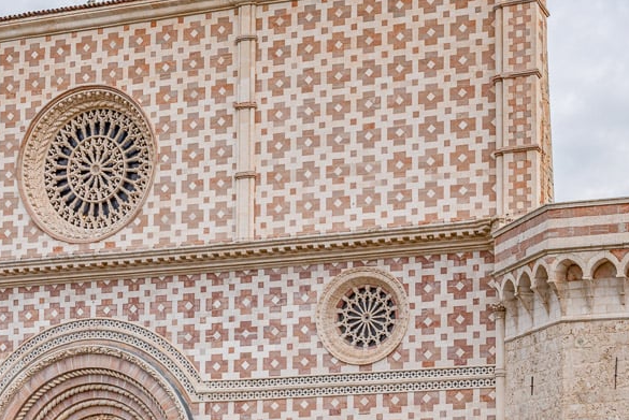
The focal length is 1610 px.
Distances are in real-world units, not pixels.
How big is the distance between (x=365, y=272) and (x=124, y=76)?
6482mm

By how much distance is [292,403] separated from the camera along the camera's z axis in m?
28.3

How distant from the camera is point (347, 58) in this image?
1171 inches

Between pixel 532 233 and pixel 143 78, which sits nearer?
pixel 532 233

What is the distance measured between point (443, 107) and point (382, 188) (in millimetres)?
1787

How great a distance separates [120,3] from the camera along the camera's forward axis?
3115 cm

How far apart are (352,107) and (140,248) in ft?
15.6

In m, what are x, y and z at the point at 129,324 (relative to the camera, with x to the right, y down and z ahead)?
(-3.45, 2.14, 29.86)

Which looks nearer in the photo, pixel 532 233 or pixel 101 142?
pixel 532 233

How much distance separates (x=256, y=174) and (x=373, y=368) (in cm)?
435

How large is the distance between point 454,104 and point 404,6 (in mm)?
2123

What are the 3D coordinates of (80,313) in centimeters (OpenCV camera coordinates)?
(-444, 195, 3027)

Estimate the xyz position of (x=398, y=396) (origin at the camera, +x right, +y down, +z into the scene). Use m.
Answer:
(1.44, 3.22, 27.73)

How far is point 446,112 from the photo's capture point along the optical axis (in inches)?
1134

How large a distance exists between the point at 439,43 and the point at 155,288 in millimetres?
6851

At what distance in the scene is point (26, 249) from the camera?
102 feet

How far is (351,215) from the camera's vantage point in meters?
29.0

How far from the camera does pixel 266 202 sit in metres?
29.6

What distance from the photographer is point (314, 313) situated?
2859 centimetres

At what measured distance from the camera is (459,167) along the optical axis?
93.5ft
